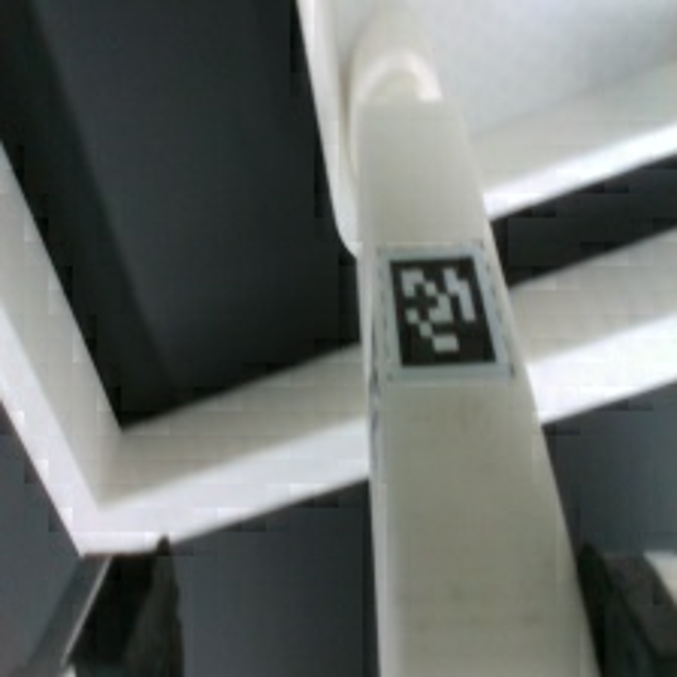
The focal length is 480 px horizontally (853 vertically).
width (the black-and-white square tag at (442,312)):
0.024 m
